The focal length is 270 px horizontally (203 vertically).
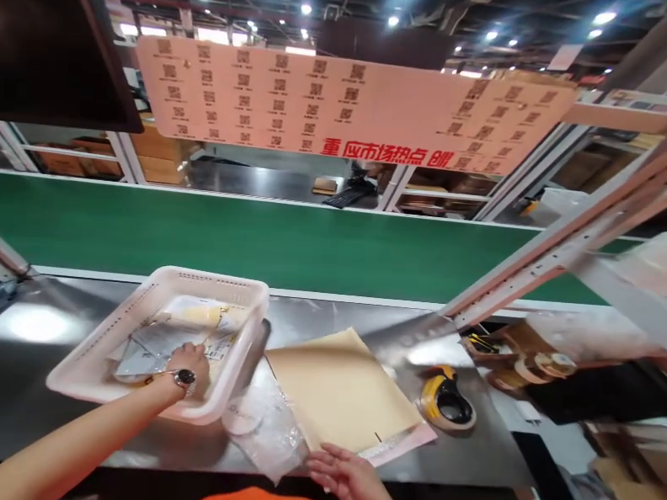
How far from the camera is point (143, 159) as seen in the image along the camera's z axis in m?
1.400

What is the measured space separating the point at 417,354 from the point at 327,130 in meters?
0.820

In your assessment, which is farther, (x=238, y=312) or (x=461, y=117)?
(x=238, y=312)

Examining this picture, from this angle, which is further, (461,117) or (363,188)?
(363,188)

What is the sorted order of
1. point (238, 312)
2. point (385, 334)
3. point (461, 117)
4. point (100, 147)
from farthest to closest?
point (100, 147), point (385, 334), point (238, 312), point (461, 117)

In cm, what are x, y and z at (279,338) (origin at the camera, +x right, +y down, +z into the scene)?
(-16.2, 35.0, 74.5)

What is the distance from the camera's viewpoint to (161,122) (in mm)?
405

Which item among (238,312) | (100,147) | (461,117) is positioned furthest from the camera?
(100,147)

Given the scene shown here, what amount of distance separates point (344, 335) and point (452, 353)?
1.226ft

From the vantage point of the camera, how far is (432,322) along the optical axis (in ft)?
3.262

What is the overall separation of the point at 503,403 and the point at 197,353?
2.908 feet

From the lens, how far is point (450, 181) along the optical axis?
189.6cm

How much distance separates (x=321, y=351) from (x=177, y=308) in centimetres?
43.2

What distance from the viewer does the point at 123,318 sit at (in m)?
0.552

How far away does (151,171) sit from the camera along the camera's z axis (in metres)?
1.480

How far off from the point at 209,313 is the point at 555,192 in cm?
286.6

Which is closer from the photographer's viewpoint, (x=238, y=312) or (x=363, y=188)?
(x=238, y=312)

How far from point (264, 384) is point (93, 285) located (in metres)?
0.959

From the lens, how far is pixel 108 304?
77.0cm

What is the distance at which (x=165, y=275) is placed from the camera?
26.61 inches

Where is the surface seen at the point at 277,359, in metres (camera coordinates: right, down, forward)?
(-0.149, 0.387, 0.661)

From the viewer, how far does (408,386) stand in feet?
2.421

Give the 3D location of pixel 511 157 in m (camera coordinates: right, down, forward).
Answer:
(0.289, -0.200, 0.508)
